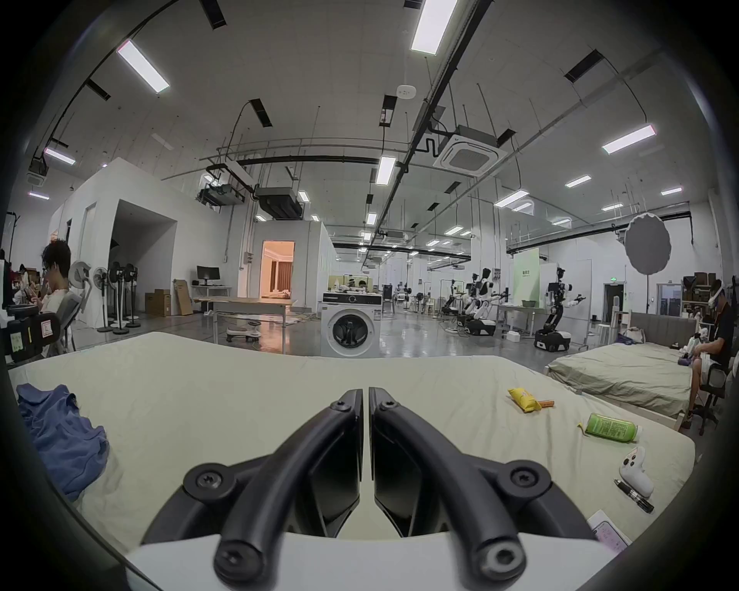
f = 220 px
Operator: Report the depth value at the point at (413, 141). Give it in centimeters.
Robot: 329.8 centimeters
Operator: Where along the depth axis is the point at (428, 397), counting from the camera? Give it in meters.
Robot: 0.607 meters
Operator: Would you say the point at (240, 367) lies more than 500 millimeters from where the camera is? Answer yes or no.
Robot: Yes
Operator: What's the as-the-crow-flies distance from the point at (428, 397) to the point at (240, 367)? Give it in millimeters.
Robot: 679 millimeters
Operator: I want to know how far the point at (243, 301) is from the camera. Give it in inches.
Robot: 70.1 inches
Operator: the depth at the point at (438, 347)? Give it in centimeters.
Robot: 362.0 centimeters
